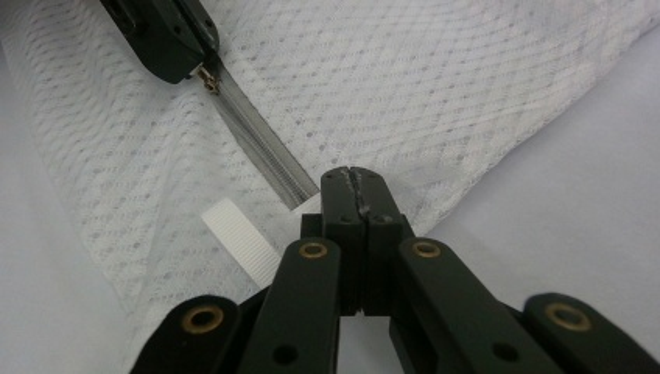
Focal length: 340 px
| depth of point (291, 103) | 138 millimetres |
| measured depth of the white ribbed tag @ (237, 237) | 97 millimetres |
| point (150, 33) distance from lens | 118 millimetres |
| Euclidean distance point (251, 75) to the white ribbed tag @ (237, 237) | 80 millimetres |
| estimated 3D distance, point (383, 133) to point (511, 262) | 58 millimetres |
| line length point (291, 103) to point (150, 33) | 55 millimetres |
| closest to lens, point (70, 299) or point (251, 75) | Point (70, 299) |
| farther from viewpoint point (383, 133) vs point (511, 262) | Point (383, 133) |
